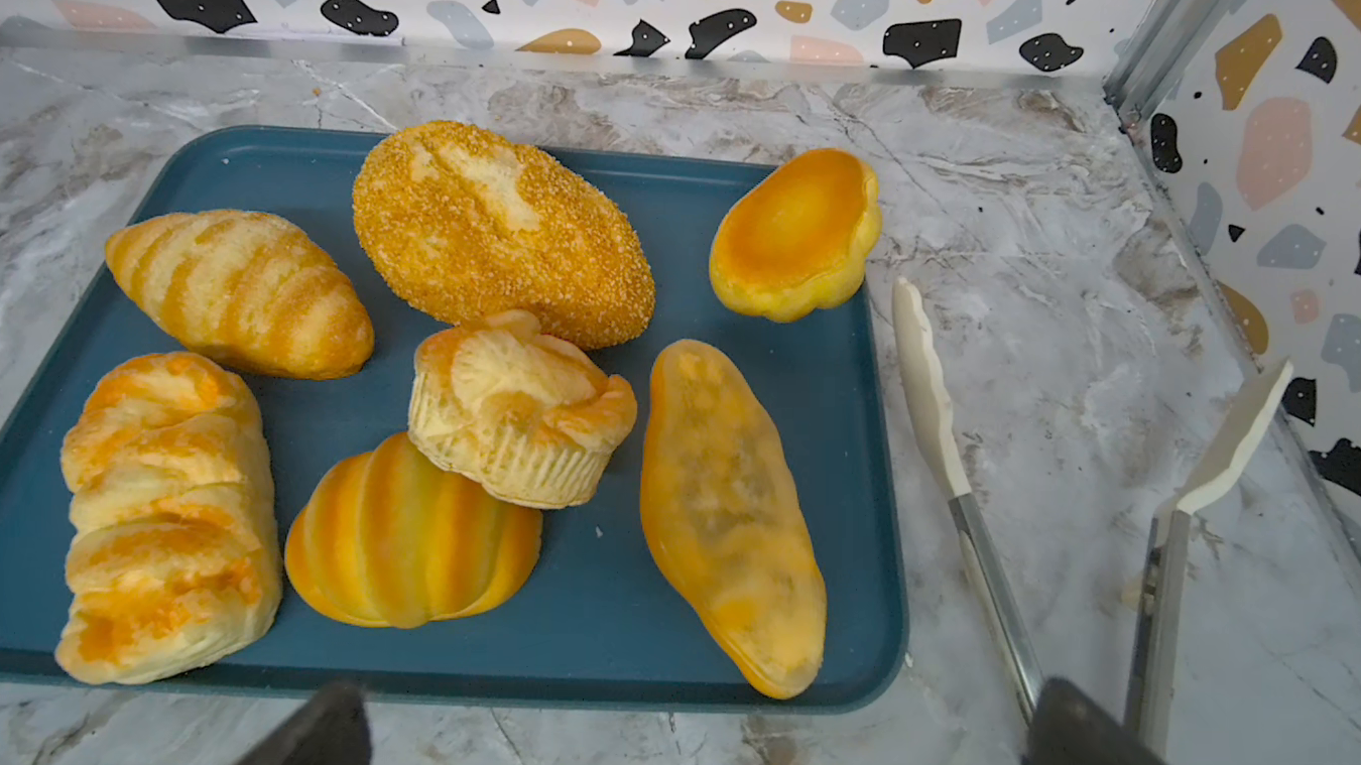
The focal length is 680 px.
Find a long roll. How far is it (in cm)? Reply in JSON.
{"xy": [730, 517], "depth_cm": 25.8}
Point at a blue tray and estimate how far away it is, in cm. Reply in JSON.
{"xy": [584, 643], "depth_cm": 26.8}
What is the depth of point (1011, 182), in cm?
43.0
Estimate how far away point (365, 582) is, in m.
0.236
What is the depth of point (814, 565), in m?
0.262
